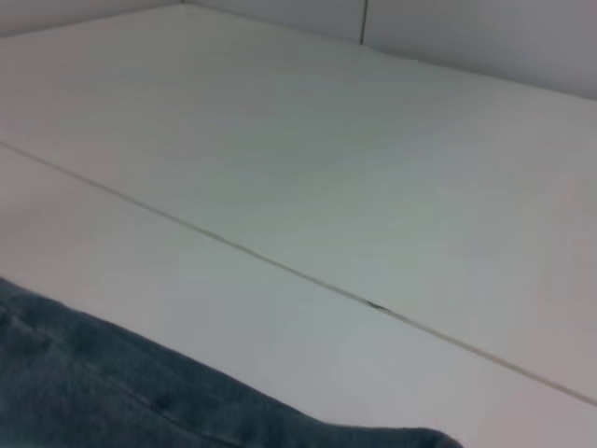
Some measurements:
Query: How far into the scene is the spot at (x=449, y=233), counting from the camera? [centimetres]
Result: 46 cm
Query: Is the spot at (x=32, y=200) or is the spot at (x=114, y=23) the farther one from the camera?
Result: The spot at (x=114, y=23)
Query: Determine whether the spot at (x=324, y=394) is positioned farther from the camera than the spot at (x=214, y=186). Return a boolean.
Result: False
Query: Checking: how far is the spot at (x=346, y=430) from my camera right now? [centimetres]
Result: 28 cm
